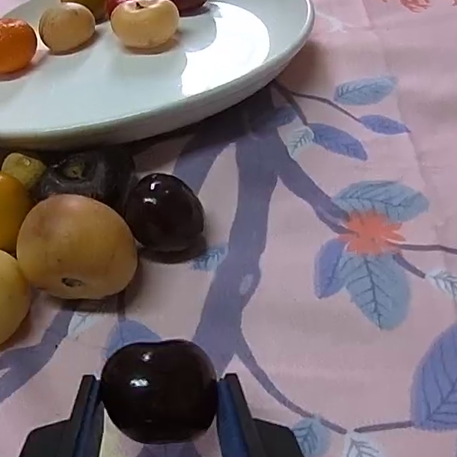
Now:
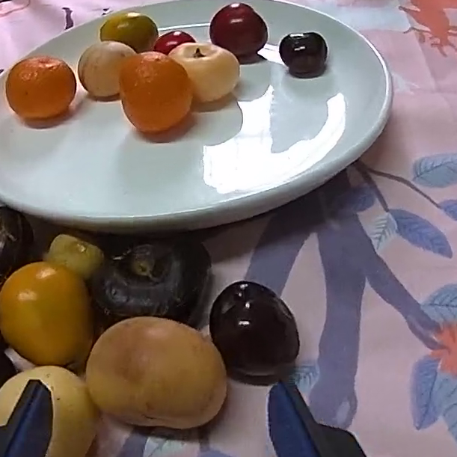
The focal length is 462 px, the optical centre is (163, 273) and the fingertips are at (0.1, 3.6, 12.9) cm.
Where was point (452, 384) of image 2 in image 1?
[357, 262]
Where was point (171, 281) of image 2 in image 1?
[96, 179]
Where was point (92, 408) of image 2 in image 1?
[22, 281]
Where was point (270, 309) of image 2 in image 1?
[179, 195]
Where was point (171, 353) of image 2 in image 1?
[78, 215]
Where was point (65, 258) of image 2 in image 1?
[13, 171]
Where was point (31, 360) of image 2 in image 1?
out of view
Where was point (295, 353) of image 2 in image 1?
[199, 231]
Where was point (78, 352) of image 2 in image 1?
[16, 242]
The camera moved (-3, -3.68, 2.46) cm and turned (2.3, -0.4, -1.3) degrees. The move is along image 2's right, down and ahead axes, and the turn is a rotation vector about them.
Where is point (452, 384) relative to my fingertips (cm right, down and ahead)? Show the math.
Match in image 1: (357, 262)
Lens distortion: too large to triangulate
Depth by eye ≈ 14.2 cm
Right of the camera ≈ 10.6 cm
Down from the camera ≈ 4.1 cm
Offset = (right, down, depth) − fingertips = (10.6, 4.1, 14.2) − (0.1, 3.6, 12.9) = (10.5, 0.5, 1.3) cm
Between the fingers? no
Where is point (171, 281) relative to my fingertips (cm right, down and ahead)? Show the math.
Match in image 1: (96, 179)
Lens distortion: small
Without the rotation = (96, 179) rotated by (-2.3, 0.4, 1.3) degrees = (102, 197)
Shift in y = 197 − 281 = -84 px
Pixels from centre = 197 − 273 = -76 px
Depth = (focal length × move down − pixels from centre × move ahead) ÷ shift = (462 × (-3.68) − (-76) × 2.46) ÷ (-84) = (-1700.16 − (-186.96)) ÷ (-84) = -1513.2 ÷ (-84) = 18.0 cm
Right of the camera = (x − centre x) × depth ÷ focal length = (171 − 163) × 18.0 ÷ 462 = 0.3 cm
Down from the camera = (y − centre y) × depth ÷ focal length = (281 − 273) × 18.0 ÷ 462 = 0.3 cm
Offset = (right, down, depth) − fingertips = (0.3, 0.3, 18.0) − (0.1, 3.6, 12.9) = (0.2, -3.3, 5.1) cm
Between the fingers? no
